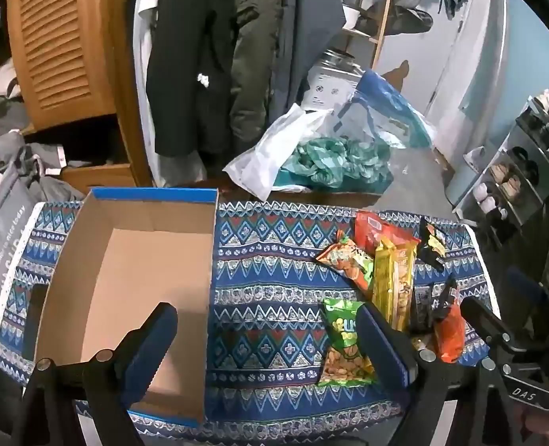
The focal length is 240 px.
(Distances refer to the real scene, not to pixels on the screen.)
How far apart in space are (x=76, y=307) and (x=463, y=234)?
2.742ft

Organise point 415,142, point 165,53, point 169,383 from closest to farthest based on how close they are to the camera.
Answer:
1. point 169,383
2. point 165,53
3. point 415,142

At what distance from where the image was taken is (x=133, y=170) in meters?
0.727

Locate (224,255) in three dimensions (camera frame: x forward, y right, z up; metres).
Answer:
(0.404, -0.085, -0.056)

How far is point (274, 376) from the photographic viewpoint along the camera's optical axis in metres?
0.285

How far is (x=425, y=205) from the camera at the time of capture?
45.35 inches

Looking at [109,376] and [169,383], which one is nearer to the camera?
[109,376]

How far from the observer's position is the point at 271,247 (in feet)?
1.328

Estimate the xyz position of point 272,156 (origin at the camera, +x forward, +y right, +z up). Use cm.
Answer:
(55.8, -0.3, 15.7)

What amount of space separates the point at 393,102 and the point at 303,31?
0.813 feet

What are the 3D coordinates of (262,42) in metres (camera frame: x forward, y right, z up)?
(0.396, -0.020, 0.371)

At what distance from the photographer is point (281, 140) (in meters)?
0.560

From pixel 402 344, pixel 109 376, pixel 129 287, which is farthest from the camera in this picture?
pixel 129 287

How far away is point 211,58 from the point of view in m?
0.467

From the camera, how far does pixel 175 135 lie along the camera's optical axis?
1.773 ft

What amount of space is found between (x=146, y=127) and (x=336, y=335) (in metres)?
0.686

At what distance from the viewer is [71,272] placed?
0.854 ft

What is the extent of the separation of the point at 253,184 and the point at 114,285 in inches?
14.92

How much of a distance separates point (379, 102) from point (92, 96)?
29.90 inches

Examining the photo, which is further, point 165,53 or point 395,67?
point 395,67

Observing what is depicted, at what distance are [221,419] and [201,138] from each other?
2.003 ft

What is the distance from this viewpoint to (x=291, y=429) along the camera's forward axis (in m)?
0.233

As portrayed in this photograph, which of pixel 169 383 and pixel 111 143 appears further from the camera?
pixel 111 143
